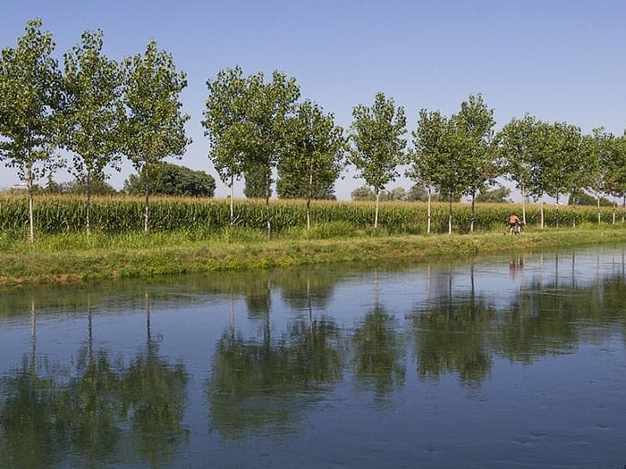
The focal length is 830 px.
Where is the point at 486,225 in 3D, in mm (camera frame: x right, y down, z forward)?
(12413, -620, 62832)

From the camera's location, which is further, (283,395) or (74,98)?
(74,98)

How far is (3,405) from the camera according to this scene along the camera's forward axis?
9.62 meters

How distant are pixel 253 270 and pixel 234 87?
1115 centimetres

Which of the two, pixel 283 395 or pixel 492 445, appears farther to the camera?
pixel 283 395

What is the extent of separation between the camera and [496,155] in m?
53.9

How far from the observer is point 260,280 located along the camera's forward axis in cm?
2626

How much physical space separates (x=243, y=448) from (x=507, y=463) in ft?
8.26

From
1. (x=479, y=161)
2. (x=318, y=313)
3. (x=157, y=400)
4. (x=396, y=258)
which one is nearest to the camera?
(x=157, y=400)

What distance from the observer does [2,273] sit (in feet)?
74.9

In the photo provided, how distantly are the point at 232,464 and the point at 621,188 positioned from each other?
66712mm

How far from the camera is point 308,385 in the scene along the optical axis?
11271mm

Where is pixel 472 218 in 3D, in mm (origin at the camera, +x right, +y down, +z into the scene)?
(9584, -964, 52857)

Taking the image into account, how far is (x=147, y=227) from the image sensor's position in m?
35.0

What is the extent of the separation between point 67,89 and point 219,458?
26.3m

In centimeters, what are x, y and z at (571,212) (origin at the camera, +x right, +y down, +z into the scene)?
(2370, -204, 8101)

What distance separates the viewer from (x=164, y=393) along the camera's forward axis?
34.7 feet

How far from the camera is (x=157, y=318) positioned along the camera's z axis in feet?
56.6

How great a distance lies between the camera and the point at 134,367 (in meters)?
12.1

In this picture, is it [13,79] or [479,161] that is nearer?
[13,79]

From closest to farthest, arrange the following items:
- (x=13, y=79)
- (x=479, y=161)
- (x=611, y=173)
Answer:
(x=13, y=79)
(x=479, y=161)
(x=611, y=173)

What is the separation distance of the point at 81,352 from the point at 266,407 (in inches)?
176

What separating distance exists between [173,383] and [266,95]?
27828 millimetres
